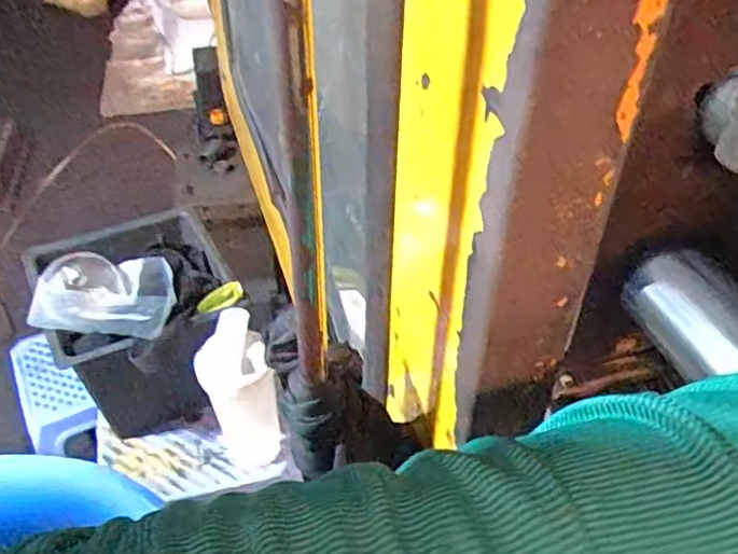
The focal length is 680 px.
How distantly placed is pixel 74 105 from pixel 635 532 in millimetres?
2337

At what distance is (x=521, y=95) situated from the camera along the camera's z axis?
0.605 ft

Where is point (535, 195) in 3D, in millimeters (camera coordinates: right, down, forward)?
(51, -25, 207)

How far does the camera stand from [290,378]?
315mm

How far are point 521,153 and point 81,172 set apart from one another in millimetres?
2437

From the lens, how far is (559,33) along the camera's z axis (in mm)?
171

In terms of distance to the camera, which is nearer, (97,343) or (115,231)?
(97,343)

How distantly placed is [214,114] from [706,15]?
1.207 m

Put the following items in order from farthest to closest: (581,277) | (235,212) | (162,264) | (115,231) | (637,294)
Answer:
(235,212), (115,231), (162,264), (637,294), (581,277)

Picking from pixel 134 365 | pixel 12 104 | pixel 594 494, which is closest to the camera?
pixel 594 494

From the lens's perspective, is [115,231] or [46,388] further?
[46,388]

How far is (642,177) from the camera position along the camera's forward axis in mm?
433

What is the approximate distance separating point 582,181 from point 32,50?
229.6 cm

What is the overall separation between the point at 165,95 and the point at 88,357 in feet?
6.560

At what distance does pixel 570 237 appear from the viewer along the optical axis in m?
0.221

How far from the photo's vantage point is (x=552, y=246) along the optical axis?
222mm

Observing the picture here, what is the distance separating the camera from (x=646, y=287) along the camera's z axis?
490 millimetres

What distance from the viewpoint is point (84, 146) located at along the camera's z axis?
229.2cm

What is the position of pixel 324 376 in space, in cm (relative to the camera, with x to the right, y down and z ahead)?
(-2.0, 4.4, 30.3)

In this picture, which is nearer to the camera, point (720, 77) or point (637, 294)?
point (720, 77)

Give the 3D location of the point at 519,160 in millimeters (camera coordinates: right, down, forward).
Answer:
(44, -34, 200)

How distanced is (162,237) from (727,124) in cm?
72.4

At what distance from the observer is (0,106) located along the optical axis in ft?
7.338
